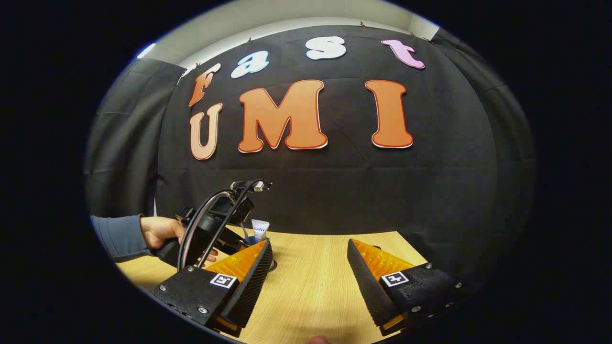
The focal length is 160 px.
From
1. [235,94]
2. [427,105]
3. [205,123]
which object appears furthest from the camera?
[205,123]

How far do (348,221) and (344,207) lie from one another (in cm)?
6.9

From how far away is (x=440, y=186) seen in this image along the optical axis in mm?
430

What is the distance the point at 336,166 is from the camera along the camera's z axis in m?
0.511

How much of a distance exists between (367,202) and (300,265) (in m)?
0.329

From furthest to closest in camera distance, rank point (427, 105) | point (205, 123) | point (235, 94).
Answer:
point (205, 123) → point (235, 94) → point (427, 105)

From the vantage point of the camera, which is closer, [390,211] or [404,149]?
[404,149]

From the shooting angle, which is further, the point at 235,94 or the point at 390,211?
the point at 235,94

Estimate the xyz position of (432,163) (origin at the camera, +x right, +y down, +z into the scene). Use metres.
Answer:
(0.459, -0.056, 0.425)

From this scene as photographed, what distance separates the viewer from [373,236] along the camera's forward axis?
502 mm

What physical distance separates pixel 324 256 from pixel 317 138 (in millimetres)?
429

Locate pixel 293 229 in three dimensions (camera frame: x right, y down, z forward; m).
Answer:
(-0.058, 0.243, 0.592)

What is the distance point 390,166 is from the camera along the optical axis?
0.470m

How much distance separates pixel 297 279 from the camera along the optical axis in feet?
0.944

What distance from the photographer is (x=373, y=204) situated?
0.508m

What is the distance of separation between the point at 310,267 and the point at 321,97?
61.1 cm

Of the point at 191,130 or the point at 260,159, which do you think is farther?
the point at 191,130

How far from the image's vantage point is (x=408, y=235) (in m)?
0.495

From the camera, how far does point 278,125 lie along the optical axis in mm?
529

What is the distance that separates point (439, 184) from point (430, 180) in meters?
0.054

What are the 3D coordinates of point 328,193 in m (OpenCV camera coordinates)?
(0.072, 0.067, 0.535)

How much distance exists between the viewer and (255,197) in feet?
1.980

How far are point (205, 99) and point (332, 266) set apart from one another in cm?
103.1
